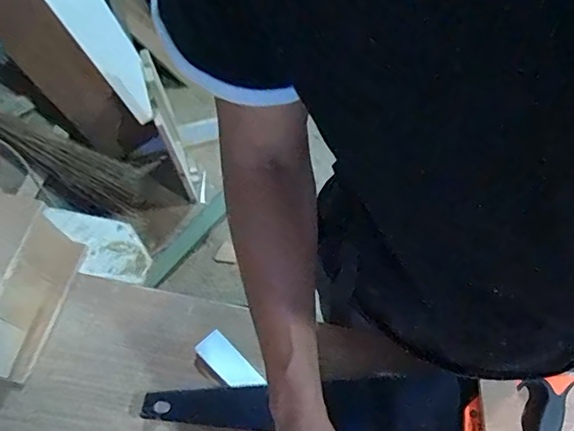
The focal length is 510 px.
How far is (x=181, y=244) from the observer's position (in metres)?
1.60

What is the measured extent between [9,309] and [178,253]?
0.92 m

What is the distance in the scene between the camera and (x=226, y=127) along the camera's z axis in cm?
42.3

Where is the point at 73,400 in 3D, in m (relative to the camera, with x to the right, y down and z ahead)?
(-0.259, 0.234, 0.653)

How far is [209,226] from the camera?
1631mm

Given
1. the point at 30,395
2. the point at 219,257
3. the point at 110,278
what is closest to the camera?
the point at 30,395

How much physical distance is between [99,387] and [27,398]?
8.3 centimetres

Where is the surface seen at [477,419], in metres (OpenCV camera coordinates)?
(0.233, 0.251, 0.562)

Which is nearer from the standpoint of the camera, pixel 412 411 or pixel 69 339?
pixel 412 411

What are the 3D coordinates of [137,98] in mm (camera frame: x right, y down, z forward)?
(-441, -344, 1739)

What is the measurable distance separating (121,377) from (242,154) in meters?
0.39

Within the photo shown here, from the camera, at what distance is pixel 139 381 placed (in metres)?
0.66

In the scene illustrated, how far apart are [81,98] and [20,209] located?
1.01m

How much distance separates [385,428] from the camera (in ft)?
1.91

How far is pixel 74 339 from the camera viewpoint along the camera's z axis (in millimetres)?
694

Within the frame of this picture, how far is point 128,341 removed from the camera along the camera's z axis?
0.69 meters

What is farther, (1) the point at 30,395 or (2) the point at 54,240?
(2) the point at 54,240

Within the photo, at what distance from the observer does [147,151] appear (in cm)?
172.8

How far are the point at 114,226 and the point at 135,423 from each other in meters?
0.28

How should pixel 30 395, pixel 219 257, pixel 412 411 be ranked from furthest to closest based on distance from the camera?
pixel 219 257
pixel 30 395
pixel 412 411

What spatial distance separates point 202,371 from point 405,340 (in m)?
0.29

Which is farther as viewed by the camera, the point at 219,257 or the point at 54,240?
the point at 219,257

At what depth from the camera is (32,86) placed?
1.69 metres
